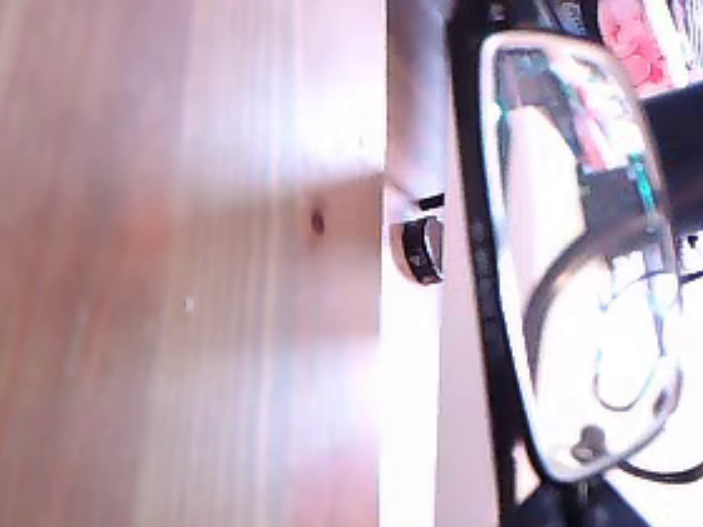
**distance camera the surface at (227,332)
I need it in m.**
Around 0.250 m.

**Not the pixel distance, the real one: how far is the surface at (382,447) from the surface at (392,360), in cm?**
Around 3.7 cm.

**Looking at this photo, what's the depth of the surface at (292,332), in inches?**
Around 10.7 in.

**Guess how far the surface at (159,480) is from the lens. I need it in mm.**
Around 220 mm.

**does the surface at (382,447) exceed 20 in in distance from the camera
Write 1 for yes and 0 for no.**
0

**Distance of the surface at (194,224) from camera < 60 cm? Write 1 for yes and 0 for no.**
1

